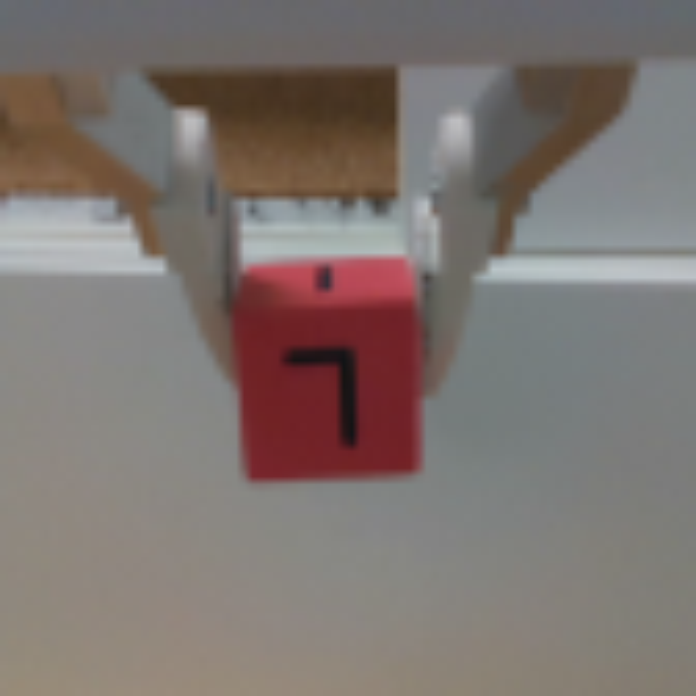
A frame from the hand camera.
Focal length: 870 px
Estimate the distance that separates the surface at (x=650, y=368) and the surface at (x=600, y=435). Give it in mm.
About 32 mm.
Work out how far the surface at (x=45, y=551) is from the surface at (x=136, y=435). Give it in mm.
About 77 mm.
Check whether the distance from the camera to the surface at (x=600, y=435) exceeds 700 mm. (Y/N)
N.
The surface at (x=526, y=310) is how far from the camera, in mm?
About 311 mm.
